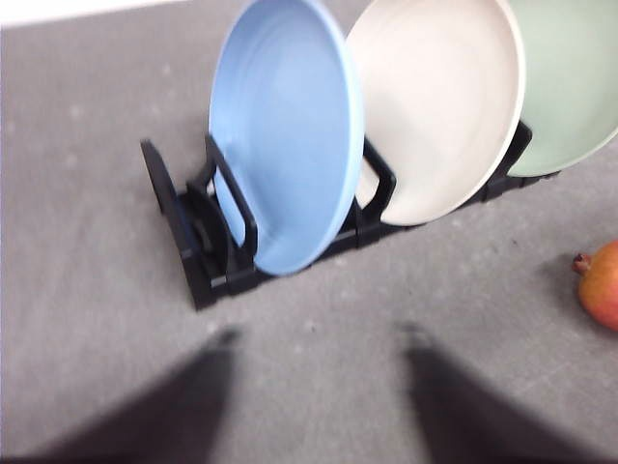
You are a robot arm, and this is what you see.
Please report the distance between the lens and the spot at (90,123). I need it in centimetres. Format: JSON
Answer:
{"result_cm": 47.4}
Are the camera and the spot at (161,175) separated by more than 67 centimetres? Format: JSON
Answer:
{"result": false}
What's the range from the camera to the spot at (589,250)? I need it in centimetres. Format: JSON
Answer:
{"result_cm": 42.7}
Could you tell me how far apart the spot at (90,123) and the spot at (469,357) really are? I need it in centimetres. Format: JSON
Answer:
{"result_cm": 44.3}
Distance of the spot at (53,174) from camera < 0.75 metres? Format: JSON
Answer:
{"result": true}
